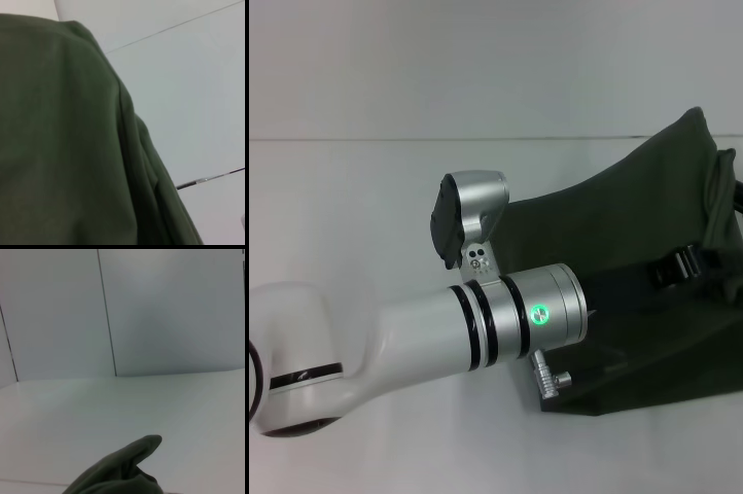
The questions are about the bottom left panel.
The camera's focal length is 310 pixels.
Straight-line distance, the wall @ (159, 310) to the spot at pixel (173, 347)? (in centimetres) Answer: approx 11.3 cm
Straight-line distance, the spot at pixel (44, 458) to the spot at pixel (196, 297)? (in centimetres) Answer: approx 57.8 cm
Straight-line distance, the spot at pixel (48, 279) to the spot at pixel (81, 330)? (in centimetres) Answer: approx 18.9 cm
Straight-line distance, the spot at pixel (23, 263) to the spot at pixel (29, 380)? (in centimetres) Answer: approx 40.7 cm
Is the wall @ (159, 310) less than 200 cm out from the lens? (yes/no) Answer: yes
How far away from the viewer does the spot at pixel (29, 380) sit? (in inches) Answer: 44.9 in from the camera.
